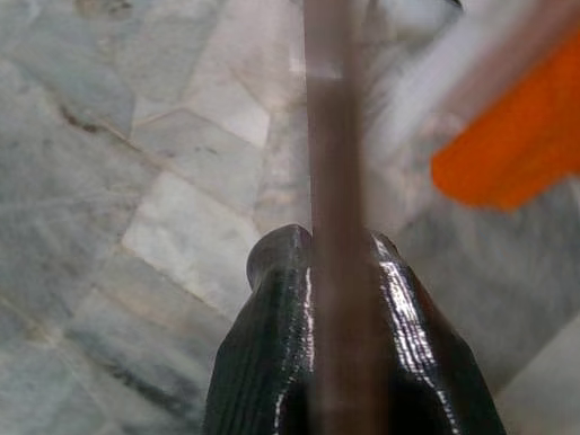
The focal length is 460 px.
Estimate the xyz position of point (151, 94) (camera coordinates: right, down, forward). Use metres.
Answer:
(-0.251, -0.223, 0.836)

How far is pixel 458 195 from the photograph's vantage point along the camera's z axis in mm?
832

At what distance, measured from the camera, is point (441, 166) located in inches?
32.56

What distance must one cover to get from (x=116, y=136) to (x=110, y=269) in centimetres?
24.0

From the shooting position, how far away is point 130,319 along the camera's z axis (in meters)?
0.686

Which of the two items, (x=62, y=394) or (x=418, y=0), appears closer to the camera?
(x=62, y=394)

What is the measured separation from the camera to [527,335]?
0.796m

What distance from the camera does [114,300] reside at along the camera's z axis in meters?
0.693

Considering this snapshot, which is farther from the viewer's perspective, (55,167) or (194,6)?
(194,6)

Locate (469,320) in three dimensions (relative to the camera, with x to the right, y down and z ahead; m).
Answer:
(0.313, 0.180, 0.788)

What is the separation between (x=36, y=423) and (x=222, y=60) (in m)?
0.677

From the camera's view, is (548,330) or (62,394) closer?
(62,394)

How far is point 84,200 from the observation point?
74.9 cm

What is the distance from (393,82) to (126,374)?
715 millimetres

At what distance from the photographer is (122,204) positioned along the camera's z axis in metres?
0.753

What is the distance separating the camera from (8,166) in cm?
75.9

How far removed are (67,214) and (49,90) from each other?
24.4 cm
